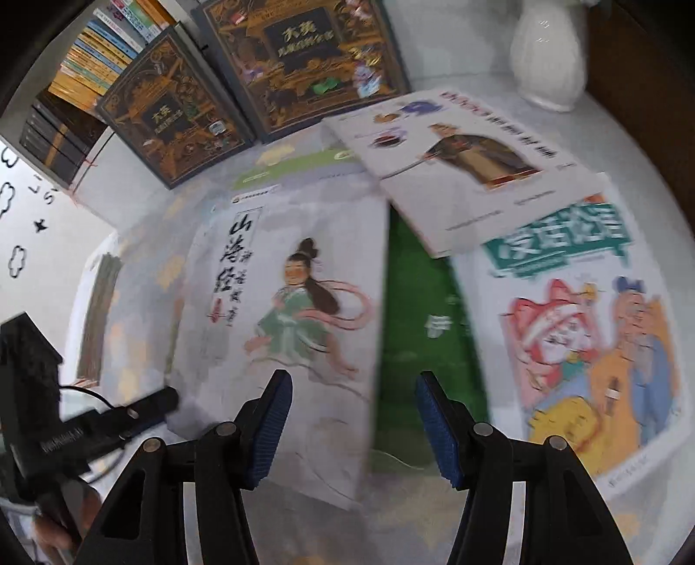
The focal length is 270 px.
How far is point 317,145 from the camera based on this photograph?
0.800 feet

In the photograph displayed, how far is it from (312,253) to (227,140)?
0.277 m

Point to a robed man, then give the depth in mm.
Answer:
(469,161), 153 mm

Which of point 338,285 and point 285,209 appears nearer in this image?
point 338,285

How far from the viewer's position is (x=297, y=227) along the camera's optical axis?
17.5cm

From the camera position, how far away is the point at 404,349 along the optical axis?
0.452 ft

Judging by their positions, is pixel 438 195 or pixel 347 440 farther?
pixel 438 195

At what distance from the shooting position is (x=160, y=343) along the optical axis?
22.1 cm

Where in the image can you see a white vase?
(547, 57)

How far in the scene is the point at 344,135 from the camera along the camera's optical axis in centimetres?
20.9

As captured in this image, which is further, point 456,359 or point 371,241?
point 371,241

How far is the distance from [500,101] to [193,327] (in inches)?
14.54

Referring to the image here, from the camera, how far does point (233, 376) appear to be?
15.4 centimetres

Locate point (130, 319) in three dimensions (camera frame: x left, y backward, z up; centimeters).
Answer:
(28.4, -26.3, -1.8)

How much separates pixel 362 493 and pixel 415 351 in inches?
3.37

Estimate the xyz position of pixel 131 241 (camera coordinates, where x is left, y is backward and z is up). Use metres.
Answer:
(0.396, -0.360, 0.117)

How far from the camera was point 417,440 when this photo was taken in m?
0.121

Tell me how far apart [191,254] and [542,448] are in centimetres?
30.8

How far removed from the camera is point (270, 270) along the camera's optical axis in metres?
0.170
